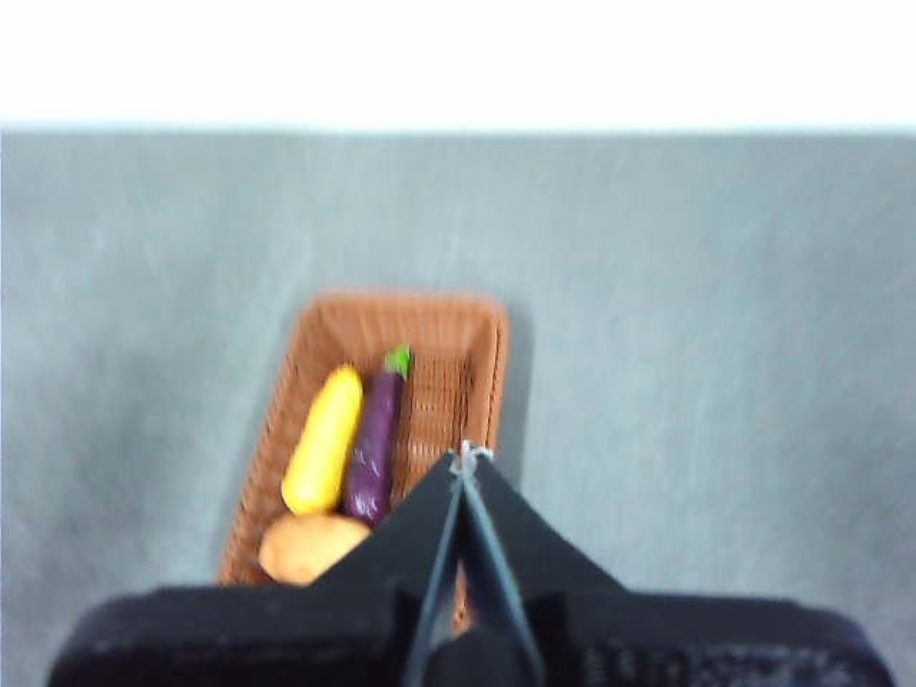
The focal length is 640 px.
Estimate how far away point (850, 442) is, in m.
0.545
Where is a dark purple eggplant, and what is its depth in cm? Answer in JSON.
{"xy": [367, 493], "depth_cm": 50.7}
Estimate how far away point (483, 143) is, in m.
0.775
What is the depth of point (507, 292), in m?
0.661
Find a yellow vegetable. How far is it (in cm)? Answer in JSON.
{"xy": [312, 478], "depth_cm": 51.1}
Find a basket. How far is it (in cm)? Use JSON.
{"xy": [455, 335], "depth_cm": 59.9}
